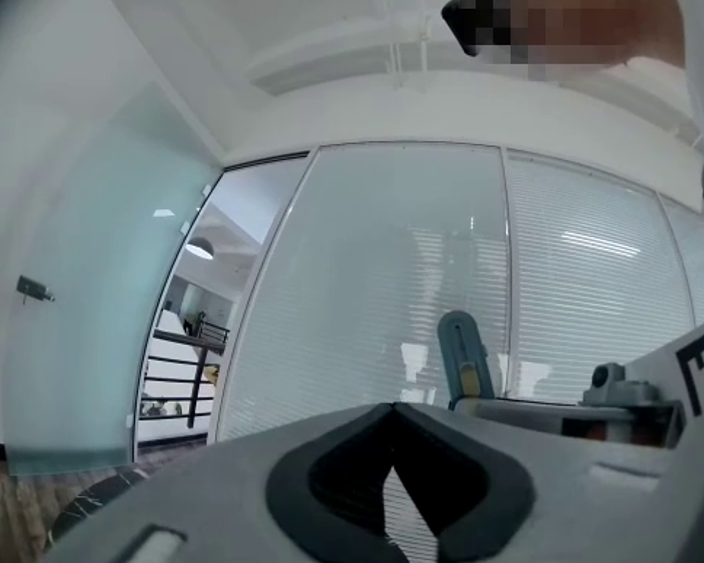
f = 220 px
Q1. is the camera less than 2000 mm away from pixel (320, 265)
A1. Yes

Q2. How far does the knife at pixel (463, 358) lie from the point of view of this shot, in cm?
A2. 12.4 cm

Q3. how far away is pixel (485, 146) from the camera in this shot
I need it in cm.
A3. 100.3 cm

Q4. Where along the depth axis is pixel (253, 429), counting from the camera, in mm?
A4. 778 mm

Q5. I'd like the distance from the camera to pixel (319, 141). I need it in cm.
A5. 137.3 cm

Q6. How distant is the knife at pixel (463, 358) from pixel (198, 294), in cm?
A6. 416.5 cm

